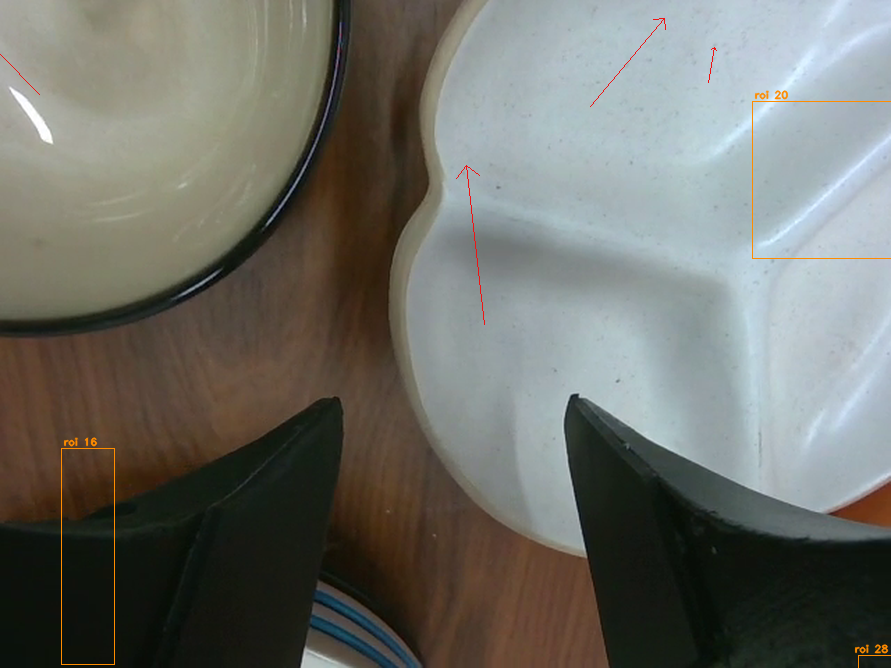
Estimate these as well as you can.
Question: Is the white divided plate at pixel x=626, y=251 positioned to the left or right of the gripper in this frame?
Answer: right

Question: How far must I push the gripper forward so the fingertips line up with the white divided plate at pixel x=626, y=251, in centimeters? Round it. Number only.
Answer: 4

